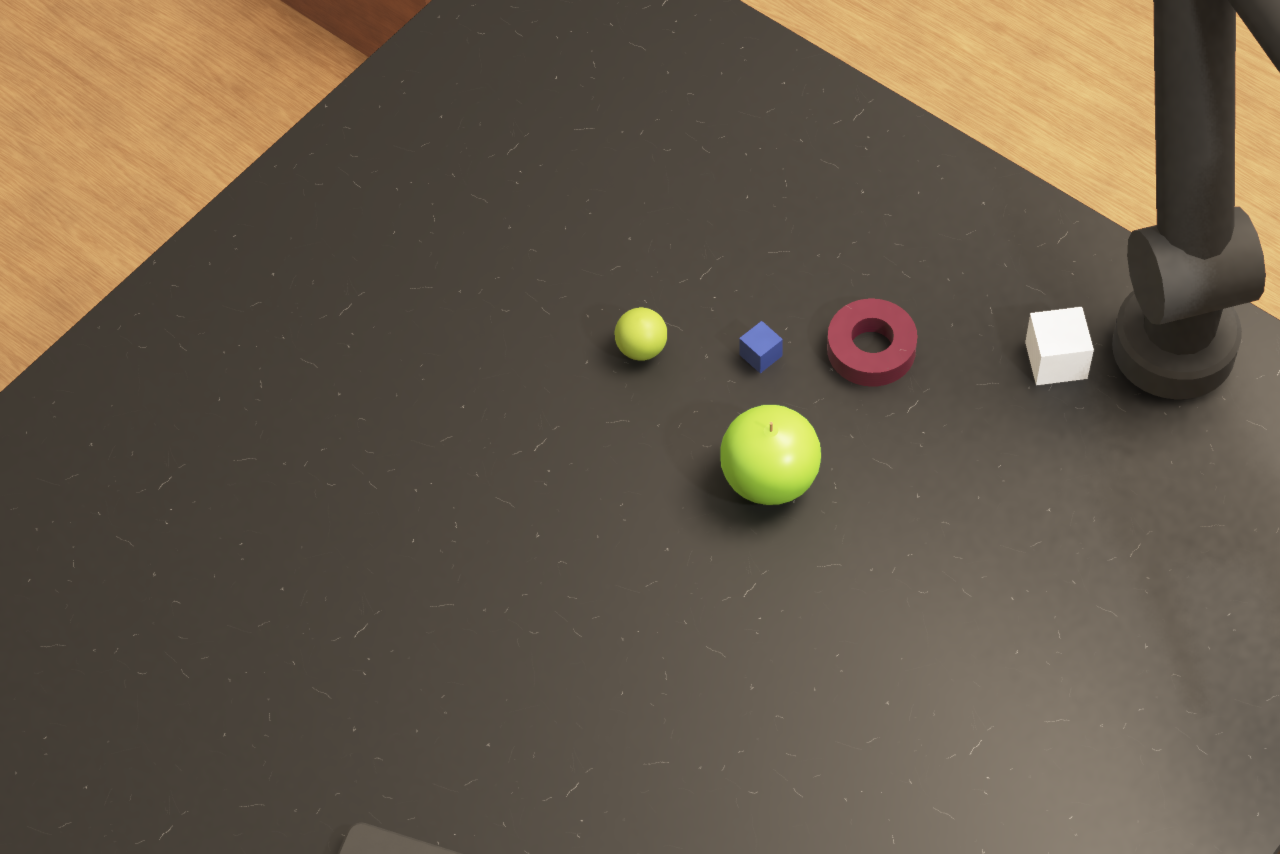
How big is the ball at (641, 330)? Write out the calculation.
True size ≈ 3.9 cm
Edges: (641, 308), (641, 360)
Size in the image = 360 − 308 = 52 px
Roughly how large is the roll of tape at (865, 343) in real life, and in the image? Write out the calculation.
True size ≈ 6.7 cm
Edges: (827, 343), (916, 343)
Size in the image = 916 − 827 = 89 px
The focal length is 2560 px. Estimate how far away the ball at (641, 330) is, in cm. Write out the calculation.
Depth = focal length × true size / size in the image = 2560 × 3.9 / 52 = 192.0 cm
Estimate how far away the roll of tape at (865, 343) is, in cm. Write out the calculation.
Depth = focal length × true size / size in the image = 2560 × 6.7 / 89 = 192.7 cm
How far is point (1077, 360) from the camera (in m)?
1.898
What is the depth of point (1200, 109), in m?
1.733
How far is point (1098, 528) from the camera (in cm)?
185.4
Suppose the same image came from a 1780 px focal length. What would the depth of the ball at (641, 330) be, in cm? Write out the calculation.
Depth = focal length × true size / size in the image = 1780 × 3.9 / 52 = 133.5 cm
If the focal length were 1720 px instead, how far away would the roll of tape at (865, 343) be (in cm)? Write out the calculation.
Depth = focal length × true size / size in the image = 1720 × 6.7 / 89 = 129.5 cm
